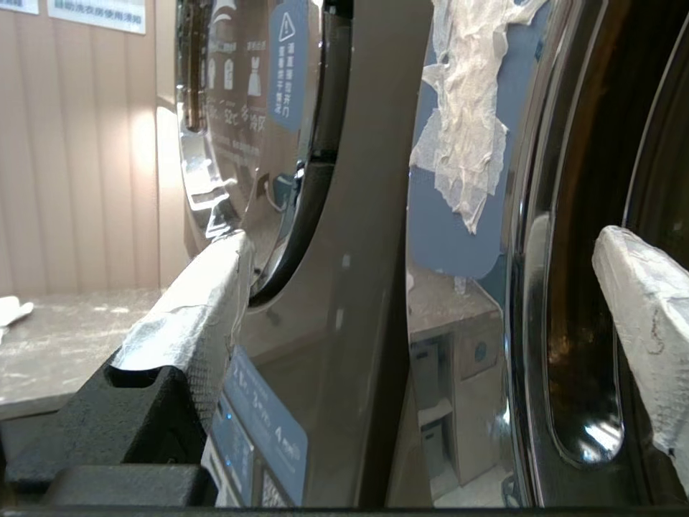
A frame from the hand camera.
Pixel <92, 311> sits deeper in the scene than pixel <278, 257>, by 867 millimetres.
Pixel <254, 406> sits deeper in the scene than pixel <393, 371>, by 176 millimetres.
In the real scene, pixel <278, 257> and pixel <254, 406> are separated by 197 millimetres, point to point.
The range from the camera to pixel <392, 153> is 319 millimetres.
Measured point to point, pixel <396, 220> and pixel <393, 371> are 118 millimetres apart.
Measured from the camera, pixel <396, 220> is 326 millimetres away.
